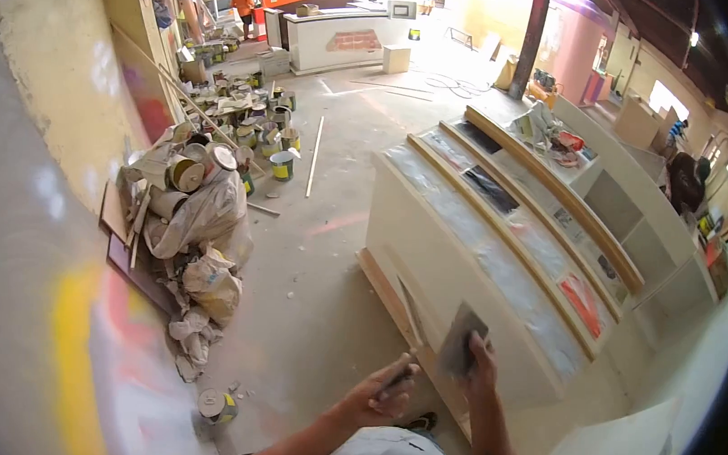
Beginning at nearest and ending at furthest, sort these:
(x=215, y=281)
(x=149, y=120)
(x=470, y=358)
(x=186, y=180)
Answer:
(x=470, y=358) → (x=186, y=180) → (x=215, y=281) → (x=149, y=120)

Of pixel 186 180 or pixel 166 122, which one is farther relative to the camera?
pixel 166 122

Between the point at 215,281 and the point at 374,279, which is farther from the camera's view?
the point at 374,279

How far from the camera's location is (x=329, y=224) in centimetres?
197.9

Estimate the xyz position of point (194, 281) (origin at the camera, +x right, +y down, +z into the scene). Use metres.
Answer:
(-0.848, 0.290, 1.198)

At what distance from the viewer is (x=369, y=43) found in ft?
11.742

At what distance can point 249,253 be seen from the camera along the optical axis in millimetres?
1687

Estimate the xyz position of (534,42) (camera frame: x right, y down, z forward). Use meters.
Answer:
(2.693, -2.681, 2.885)

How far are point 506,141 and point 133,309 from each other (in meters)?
1.865

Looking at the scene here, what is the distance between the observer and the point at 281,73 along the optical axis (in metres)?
3.461

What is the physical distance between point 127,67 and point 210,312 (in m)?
1.780

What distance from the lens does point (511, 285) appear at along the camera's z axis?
0.799 meters

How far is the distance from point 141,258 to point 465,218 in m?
1.429

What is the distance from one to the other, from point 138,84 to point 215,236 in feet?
4.544

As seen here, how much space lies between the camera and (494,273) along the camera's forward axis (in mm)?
832

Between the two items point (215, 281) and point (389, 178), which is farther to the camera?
point (215, 281)

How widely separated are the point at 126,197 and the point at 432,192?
1.523 m

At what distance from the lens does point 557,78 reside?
137.96 inches

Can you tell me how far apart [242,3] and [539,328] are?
22.523 ft

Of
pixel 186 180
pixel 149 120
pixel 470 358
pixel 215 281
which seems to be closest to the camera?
pixel 470 358

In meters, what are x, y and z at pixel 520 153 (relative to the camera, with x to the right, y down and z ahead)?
(0.725, -0.322, 1.084)

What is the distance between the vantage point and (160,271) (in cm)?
106.1

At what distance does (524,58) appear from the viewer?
3.214m
